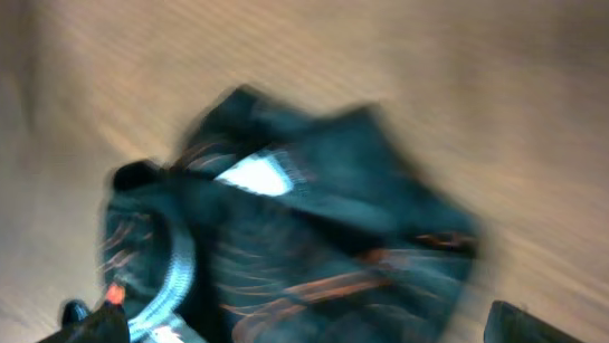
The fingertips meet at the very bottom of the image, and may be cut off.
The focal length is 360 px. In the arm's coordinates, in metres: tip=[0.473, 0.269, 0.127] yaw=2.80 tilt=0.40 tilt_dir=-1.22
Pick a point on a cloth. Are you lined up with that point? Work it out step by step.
Cloth: pixel (335, 260)
Spot straight below the gripper: (361, 231)
Gap right in the picture ≈ -0.016 m
Gap up in the picture ≈ -0.018 m
Picture right, in the arm's axes = (cos(yaw), sin(yaw)) = (cos(2.80), sin(2.80)) = (-0.942, 0.335)
Picture up, in the arm's axes = (-sin(yaw), cos(yaw)) = (-0.335, -0.942)
Move = gap right * picture right + gap up * picture up = -0.016 * (-0.942, 0.335) + (-0.018) * (-0.335, -0.942) = (0.021, 0.012) m
Goal = tip + move = (0.473, 0.269) + (0.021, 0.012) = (0.494, 0.281) m
Distance to move = sqrt(0.021^2 + 0.012^2) = 0.024 m
Lined up (within 0.02 m)? 0.024 >= 0.02, so no
